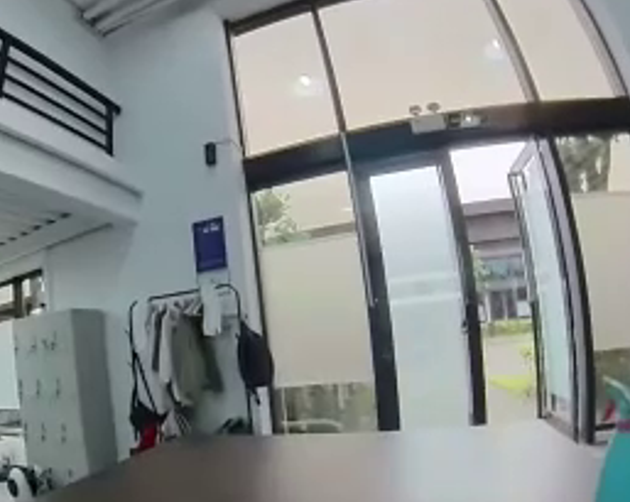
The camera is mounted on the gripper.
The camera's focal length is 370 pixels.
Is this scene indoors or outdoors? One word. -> Indoors
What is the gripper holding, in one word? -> Nothing
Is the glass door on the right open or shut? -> The glass door on the right is open.
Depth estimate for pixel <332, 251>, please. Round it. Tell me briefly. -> Looks like 3.1 m.
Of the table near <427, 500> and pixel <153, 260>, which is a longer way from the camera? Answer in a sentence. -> I think pixel <153, 260>.
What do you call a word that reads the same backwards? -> A palindrome
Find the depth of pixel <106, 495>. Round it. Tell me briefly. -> Close to 0.6 m.
